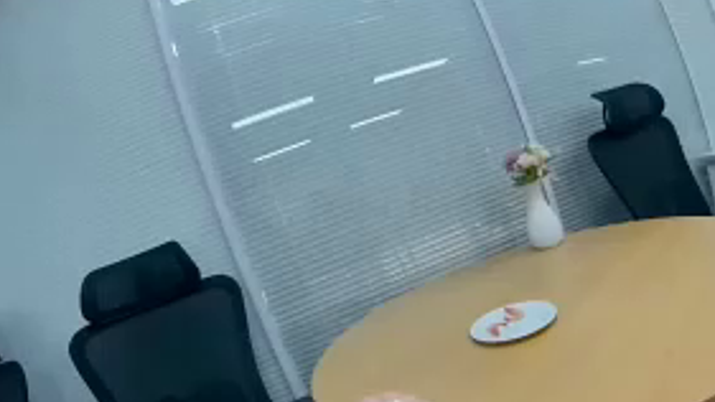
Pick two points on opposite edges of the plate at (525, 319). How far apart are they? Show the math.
Physical size ≈ 15.5 cm
Opposite edges: (470, 336), (555, 308)
Apparent size = √((555 − 470)² + (336 − 308)²) = 89 px
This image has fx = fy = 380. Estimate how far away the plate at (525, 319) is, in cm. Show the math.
Depth = focal length × physical size / apparent size = 380 × 15.5 / 89 = 66.2 cm
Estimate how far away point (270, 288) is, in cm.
122.7
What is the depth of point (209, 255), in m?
1.185
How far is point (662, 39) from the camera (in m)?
1.410
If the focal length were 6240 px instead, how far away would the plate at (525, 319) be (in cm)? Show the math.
Depth = focal length × physical size / apparent size = 6240 × 15.5 / 89 = 1086.7 cm
